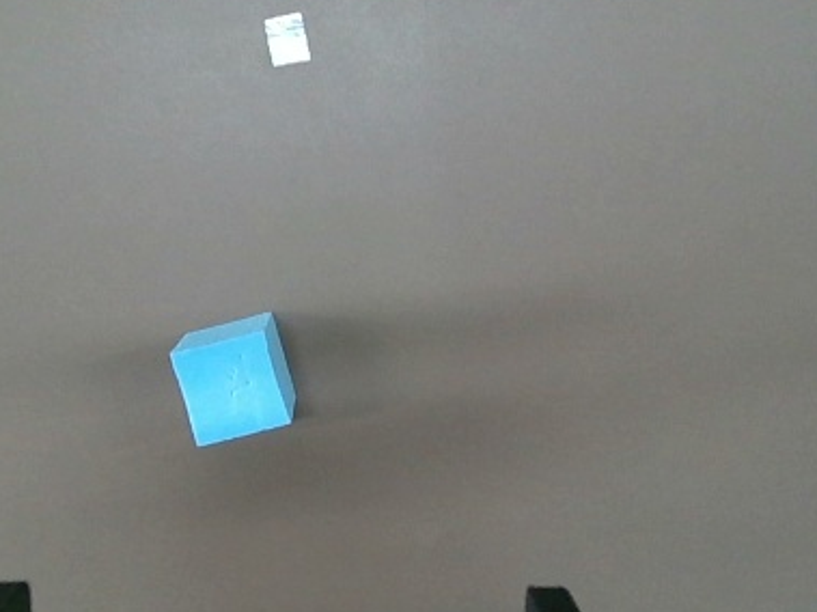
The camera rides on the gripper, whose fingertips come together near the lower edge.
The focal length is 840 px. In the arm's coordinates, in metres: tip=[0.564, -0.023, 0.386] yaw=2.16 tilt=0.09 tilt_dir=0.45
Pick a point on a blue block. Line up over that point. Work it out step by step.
Blue block: at (229, 365)
Going straight down, the gripper lands at: (327, 272)
Gap right in the picture ≈ -0.060 m
Gap up in the picture ≈ -0.048 m
Picture right, in the arm's axes = (cos(yaw), sin(yaw)) = (cos(2.16), sin(2.16)) = (-0.556, 0.831)
Picture up, in the arm's axes = (-sin(yaw), cos(yaw)) = (-0.831, -0.556)
Move = gap right * picture right + gap up * picture up = -0.060 * (-0.556, 0.831) + (-0.048) * (-0.831, -0.556) = (0.073, -0.023) m
Goal = tip + move = (0.564, -0.023) + (0.073, -0.023) = (0.637, -0.046) m
Distance to move = sqrt(0.073^2 + (-0.023)^2) = 0.077 m
Lined up before moving (within 0.02 m)? 0.077 >= 0.02, so no
